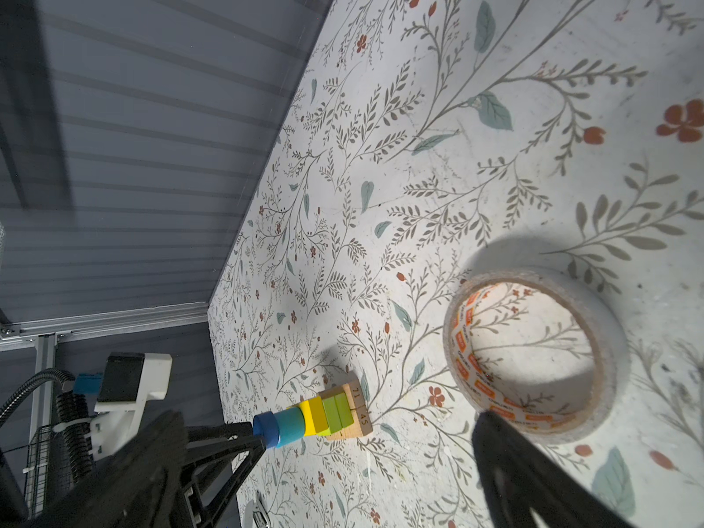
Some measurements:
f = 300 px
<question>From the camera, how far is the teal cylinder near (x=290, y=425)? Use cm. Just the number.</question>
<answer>29.2</answer>
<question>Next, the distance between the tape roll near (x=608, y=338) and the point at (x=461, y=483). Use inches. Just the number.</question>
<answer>6.2</answer>
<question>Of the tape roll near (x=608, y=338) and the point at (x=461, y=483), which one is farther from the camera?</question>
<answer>point at (x=461, y=483)</answer>
